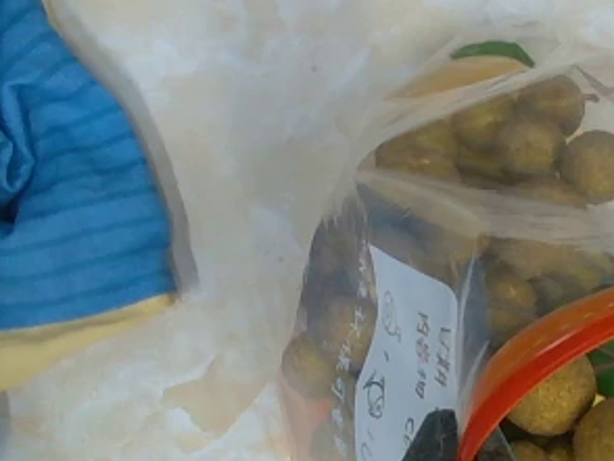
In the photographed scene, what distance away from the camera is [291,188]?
35.5 centimetres

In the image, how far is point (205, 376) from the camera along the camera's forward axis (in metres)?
0.355

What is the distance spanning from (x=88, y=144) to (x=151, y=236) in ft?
0.140

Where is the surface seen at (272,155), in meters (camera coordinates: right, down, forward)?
(-0.013, -0.031, 0.356)

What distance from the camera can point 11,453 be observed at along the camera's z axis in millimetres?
357

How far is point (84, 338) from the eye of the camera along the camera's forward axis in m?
0.339

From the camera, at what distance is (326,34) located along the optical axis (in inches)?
14.00

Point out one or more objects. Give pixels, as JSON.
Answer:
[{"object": "white label", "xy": [416, 341]}]

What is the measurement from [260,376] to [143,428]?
0.054 m

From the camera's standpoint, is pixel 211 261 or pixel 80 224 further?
pixel 211 261

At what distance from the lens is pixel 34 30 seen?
0.337m

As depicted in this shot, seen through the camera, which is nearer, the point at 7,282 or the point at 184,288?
the point at 7,282

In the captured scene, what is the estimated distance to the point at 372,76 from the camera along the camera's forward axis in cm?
35.5

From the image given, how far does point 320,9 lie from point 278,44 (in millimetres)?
23

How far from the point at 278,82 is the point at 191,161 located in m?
0.049

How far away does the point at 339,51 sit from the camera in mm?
355

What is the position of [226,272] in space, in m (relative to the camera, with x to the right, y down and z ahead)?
(-0.033, 0.018, 0.356)
